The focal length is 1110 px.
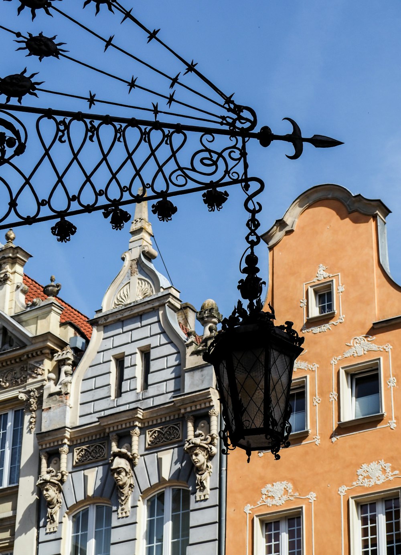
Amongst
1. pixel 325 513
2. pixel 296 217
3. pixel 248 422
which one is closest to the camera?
pixel 248 422

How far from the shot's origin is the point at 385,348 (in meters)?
17.8

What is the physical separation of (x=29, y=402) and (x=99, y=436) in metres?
2.03

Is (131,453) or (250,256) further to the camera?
(131,453)

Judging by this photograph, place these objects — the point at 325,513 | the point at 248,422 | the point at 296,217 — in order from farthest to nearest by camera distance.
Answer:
the point at 296,217 > the point at 325,513 > the point at 248,422

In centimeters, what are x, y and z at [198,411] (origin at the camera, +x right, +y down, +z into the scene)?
(-4, 234, 1931)

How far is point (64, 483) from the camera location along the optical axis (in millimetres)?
20656

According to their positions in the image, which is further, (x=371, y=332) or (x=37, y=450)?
(x=37, y=450)

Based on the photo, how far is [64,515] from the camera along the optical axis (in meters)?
20.3

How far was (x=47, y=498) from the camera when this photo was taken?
20.5 m

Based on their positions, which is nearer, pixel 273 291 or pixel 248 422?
pixel 248 422

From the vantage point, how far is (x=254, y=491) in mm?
18031

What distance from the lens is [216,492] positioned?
18453 mm

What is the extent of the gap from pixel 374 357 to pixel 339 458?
1714mm

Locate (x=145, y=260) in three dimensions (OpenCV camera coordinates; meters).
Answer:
(-1.10, -0.34, 22.30)

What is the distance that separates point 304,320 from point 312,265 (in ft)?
3.58

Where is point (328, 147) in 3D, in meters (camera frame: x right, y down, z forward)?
(0.86, -0.88, 7.48)

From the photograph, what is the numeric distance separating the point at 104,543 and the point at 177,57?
13.7m

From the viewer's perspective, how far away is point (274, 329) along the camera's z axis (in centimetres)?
737

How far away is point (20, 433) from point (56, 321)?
2.48 meters

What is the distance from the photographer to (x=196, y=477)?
61.4ft

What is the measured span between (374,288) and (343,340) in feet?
3.44

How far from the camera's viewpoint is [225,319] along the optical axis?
7430 millimetres
